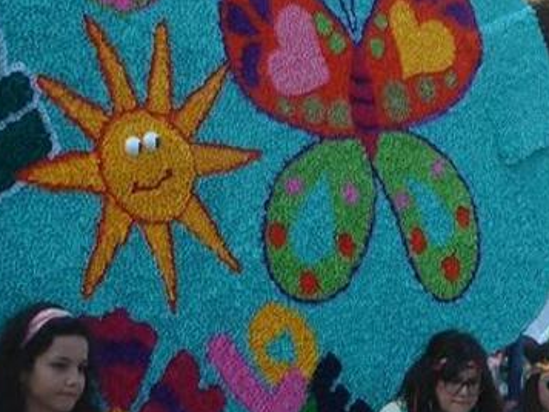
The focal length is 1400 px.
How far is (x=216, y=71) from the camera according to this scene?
490cm

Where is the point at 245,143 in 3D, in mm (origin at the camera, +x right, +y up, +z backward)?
(-103, 220, -4961)

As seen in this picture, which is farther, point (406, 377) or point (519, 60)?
point (519, 60)

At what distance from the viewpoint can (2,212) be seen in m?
4.24

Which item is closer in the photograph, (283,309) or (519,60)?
(283,309)

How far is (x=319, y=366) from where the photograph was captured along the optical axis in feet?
16.7

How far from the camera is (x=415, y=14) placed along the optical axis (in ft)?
18.8

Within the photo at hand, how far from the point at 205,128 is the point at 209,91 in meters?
0.13

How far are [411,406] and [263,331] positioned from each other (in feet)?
1.91

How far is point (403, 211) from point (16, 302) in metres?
1.85

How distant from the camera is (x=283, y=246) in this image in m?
5.03

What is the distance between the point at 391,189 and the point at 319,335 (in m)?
0.71

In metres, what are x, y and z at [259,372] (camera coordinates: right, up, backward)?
(-0.05, -0.58, -4.88)

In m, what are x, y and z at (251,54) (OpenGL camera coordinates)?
(-0.08, 0.54, -5.05)

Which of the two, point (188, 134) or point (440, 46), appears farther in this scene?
point (440, 46)

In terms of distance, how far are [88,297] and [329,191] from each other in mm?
1189

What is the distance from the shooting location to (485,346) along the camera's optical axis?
5726 mm

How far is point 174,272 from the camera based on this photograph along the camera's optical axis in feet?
15.3

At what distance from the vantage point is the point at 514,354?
236 inches

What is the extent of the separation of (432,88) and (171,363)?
1791 mm

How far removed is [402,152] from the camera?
5.54 m
